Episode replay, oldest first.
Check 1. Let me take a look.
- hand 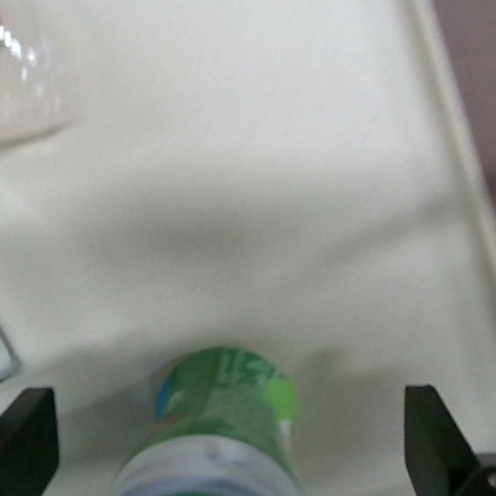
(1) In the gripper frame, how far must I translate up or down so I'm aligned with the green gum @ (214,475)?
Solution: down 3 millimetres
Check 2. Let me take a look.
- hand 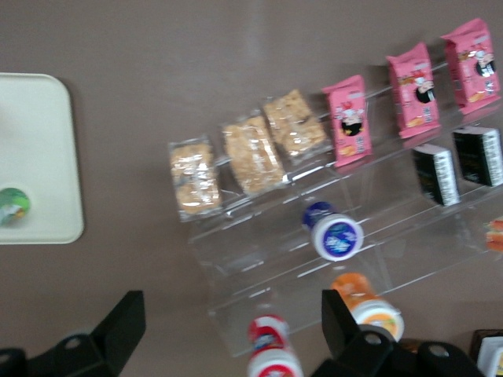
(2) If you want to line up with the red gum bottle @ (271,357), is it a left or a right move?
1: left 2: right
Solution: 2
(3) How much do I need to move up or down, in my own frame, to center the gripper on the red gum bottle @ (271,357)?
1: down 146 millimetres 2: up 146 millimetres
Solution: 1
